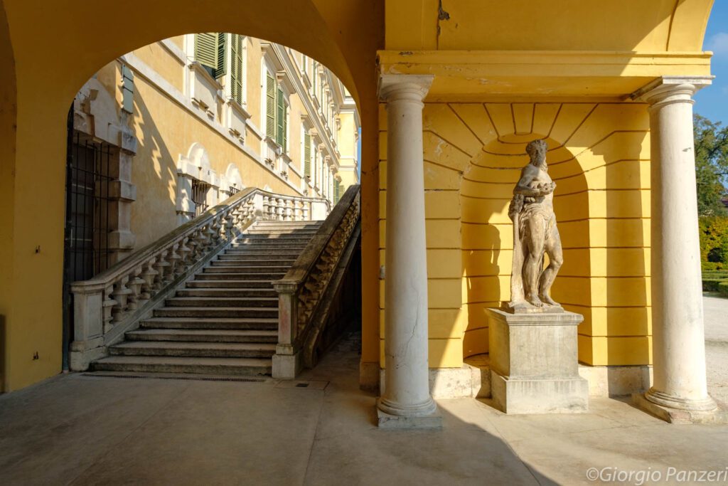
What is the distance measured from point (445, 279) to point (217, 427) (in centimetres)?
275

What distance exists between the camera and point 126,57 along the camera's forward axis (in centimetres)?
680

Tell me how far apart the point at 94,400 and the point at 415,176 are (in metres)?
4.20

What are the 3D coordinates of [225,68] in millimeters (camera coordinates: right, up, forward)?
(-3701, 4638, 10492)

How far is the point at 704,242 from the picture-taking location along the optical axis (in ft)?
71.8

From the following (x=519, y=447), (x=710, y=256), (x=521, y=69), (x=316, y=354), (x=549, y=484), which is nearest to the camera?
(x=549, y=484)

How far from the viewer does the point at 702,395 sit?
3885 millimetres

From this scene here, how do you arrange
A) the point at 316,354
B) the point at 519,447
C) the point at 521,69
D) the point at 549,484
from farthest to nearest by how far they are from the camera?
the point at 316,354, the point at 521,69, the point at 519,447, the point at 549,484

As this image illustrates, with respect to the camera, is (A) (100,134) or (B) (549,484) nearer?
(B) (549,484)

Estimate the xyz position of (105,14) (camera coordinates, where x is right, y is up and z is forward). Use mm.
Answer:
(-3367, 2973, 5133)

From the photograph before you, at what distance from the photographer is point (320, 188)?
25141 mm

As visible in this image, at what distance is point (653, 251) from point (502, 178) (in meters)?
1.92

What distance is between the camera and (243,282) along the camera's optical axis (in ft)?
23.6

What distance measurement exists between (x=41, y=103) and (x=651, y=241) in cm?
725

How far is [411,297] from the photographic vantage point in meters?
3.76

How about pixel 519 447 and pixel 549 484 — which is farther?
pixel 519 447

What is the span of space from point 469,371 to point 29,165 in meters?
5.72

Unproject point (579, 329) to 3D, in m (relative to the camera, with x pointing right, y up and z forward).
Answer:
(2.61, -1.04, 4.76)

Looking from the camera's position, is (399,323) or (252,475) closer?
(252,475)

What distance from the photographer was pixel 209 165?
9977 millimetres

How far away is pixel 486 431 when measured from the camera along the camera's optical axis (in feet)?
11.9

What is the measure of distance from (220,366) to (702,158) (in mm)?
34238

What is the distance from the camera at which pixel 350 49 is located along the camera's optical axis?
4832 millimetres
